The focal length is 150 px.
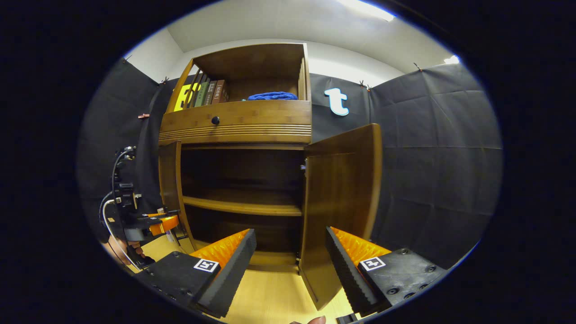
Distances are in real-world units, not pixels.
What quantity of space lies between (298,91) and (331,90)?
1.425ft

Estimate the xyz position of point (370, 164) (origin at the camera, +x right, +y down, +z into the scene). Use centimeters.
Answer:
(8.7, -0.2, 13.6)

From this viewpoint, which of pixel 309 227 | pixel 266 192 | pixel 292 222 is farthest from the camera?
pixel 292 222

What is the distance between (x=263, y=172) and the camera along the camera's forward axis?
80.2 cm

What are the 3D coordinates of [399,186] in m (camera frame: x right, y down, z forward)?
(0.716, 0.151, 0.729)

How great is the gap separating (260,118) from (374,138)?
0.321 m

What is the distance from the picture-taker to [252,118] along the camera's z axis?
1.231ft

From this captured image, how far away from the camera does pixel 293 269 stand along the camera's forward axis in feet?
1.554

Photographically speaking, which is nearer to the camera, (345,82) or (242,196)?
(242,196)

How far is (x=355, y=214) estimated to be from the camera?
15.8 cm

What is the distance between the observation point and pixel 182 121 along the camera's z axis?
0.361 m

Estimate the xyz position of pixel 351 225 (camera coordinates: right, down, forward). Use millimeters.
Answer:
(82, 89, 163)

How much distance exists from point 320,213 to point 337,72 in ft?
4.508

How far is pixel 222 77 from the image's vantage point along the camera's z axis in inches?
26.00

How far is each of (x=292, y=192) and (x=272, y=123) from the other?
416mm

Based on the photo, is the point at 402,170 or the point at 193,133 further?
the point at 402,170

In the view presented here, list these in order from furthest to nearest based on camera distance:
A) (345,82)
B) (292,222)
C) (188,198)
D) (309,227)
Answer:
(345,82)
(292,222)
(188,198)
(309,227)

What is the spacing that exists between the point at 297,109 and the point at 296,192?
1.462 ft

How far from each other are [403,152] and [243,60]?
111.9 cm

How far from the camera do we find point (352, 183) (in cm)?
17.1

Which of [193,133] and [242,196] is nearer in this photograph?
[193,133]

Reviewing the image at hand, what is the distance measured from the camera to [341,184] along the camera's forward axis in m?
0.200

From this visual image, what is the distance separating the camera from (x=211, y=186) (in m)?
0.780
